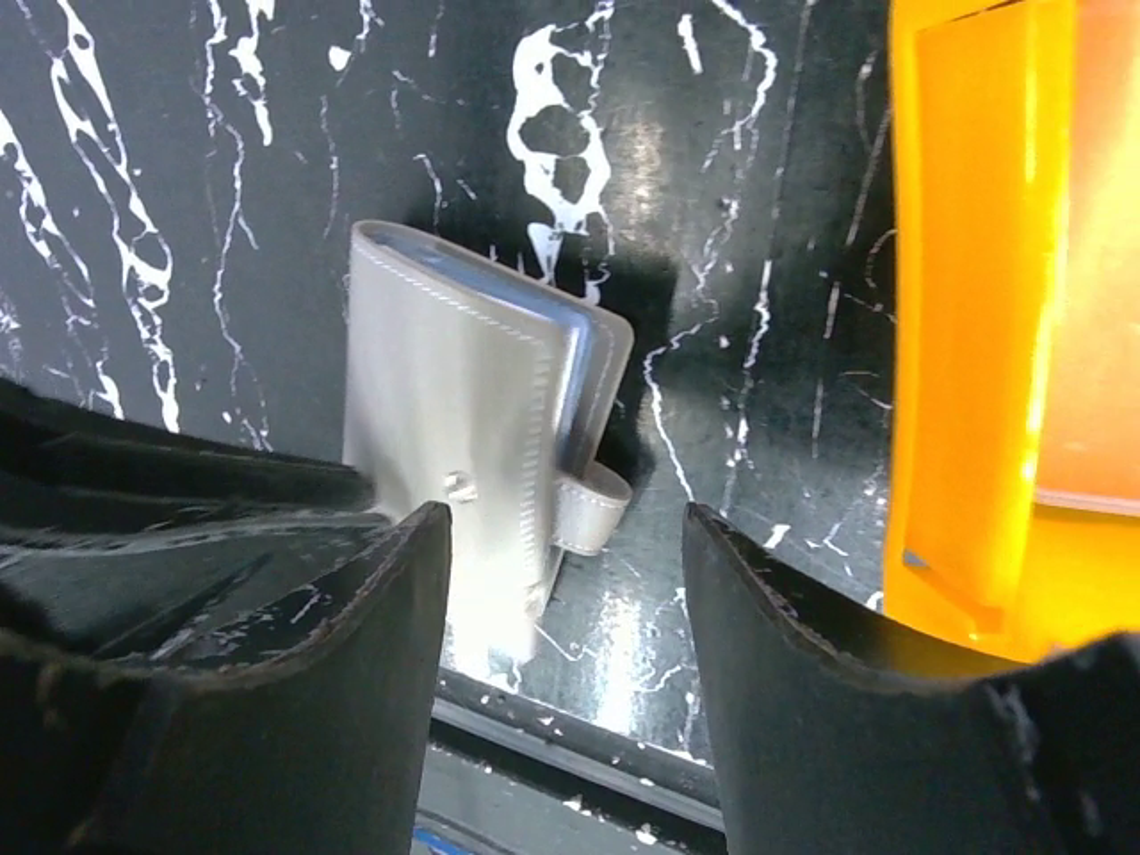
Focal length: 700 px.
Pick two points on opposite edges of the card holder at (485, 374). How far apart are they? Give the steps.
True span ~ 7.2 cm
Opposite edges: (345, 422), (601, 431)
Span in the image = sqrt((601 - 345)**2 + (431 - 422)**2) = 256 px
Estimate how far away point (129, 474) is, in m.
0.158
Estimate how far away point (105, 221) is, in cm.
23.4
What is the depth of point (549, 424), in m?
0.149
